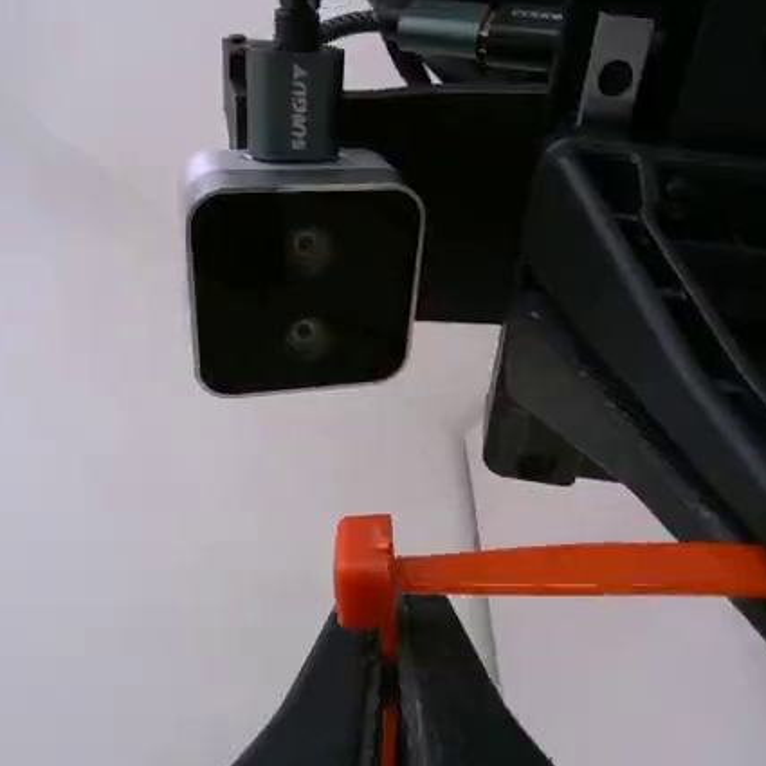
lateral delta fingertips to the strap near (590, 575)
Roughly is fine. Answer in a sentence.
Lining my fingers up with the strap near (590, 575) takes a sideways move of 20 millimeters right.
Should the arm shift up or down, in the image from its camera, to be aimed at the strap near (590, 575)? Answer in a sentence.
Aiming the end effector at the strap near (590, 575) requires, in the camera image, a move up.
